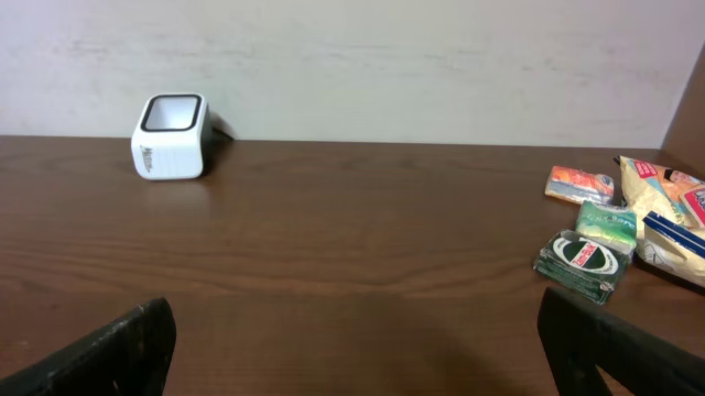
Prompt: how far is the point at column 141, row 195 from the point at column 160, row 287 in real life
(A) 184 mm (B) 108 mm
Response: A

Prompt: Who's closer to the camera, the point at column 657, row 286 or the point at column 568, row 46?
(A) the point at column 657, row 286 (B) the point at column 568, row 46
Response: A

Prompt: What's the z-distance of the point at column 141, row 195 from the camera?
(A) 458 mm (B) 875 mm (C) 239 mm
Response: A

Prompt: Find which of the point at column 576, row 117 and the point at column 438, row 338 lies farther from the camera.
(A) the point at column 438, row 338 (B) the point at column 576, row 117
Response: B

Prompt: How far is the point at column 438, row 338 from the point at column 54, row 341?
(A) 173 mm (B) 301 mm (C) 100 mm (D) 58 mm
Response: B

